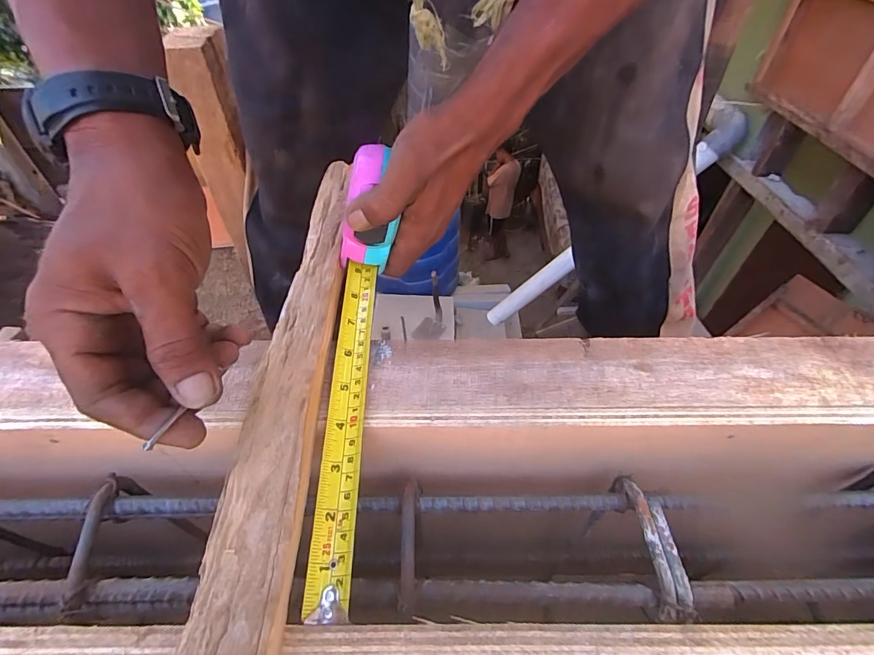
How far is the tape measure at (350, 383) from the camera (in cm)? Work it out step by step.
Opposite edges: (380, 145), (323, 624)
Physical size ≈ 29.6 cm
Apparent size = √((380 - 323)² + (624 - 145)²) = 482 px
Focal length ≈ 420 px
Depth = focal length × physical size / apparent size = 420 × 29.6 / 482 = 25.8 cm
